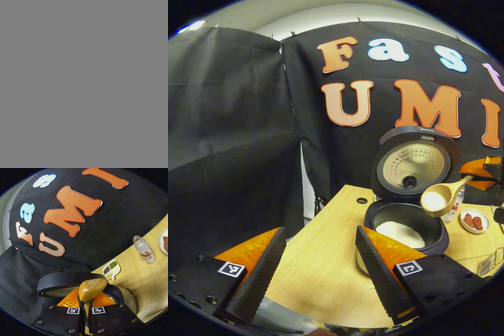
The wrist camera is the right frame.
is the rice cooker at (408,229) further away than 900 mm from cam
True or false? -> False
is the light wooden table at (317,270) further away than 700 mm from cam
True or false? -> False
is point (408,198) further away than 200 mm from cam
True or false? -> True
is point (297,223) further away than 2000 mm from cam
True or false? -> False
